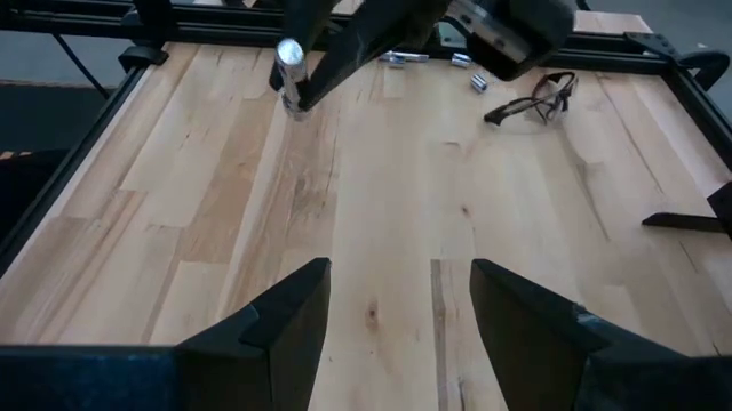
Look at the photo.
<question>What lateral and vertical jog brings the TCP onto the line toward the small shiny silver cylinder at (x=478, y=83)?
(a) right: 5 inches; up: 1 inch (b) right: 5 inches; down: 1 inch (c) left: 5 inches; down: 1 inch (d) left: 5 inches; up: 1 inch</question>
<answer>a</answer>
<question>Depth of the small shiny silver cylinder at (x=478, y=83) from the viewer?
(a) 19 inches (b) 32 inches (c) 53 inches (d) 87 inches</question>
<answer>a</answer>
